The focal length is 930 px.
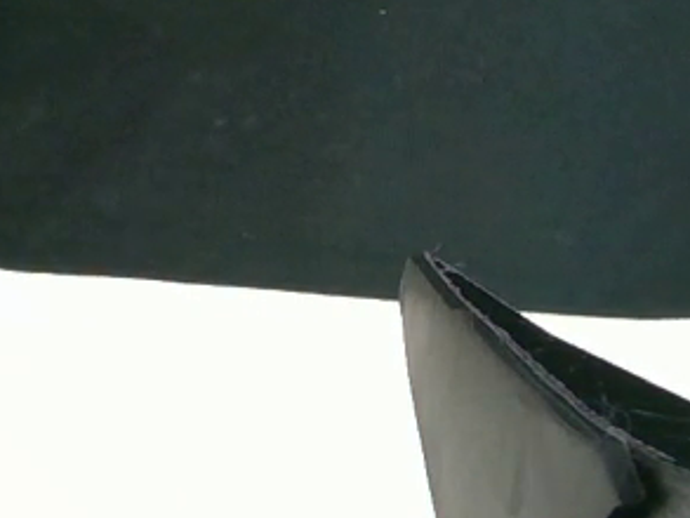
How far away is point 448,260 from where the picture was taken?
260 millimetres

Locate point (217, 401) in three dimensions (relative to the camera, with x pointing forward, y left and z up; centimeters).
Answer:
(23.3, 3.2, -3.6)

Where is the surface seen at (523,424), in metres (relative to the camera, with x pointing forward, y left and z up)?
(0.100, -0.018, -0.017)

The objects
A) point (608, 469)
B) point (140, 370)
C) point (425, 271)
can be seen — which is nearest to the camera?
point (608, 469)

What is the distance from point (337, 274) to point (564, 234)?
8.0cm

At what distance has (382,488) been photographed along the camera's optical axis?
285mm

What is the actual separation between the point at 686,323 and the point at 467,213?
0.125m

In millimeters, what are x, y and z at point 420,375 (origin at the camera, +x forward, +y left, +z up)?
(144, -11, -17)

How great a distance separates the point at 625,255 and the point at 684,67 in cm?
6.0

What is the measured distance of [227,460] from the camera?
243 millimetres

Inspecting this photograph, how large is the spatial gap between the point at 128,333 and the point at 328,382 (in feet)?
0.212

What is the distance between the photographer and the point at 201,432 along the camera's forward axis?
0.234 metres

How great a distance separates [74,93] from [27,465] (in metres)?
0.089

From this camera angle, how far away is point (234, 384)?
234 millimetres

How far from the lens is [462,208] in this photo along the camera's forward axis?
0.834 ft

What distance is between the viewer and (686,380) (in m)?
0.358

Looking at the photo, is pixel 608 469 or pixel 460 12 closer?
pixel 608 469

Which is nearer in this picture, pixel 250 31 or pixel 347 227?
pixel 250 31

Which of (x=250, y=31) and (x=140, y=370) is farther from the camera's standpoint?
(x=140, y=370)

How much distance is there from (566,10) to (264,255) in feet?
0.335

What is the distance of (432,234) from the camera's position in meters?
0.252

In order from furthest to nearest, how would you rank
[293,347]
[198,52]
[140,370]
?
[293,347]
[140,370]
[198,52]

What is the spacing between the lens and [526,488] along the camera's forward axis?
0.101 meters
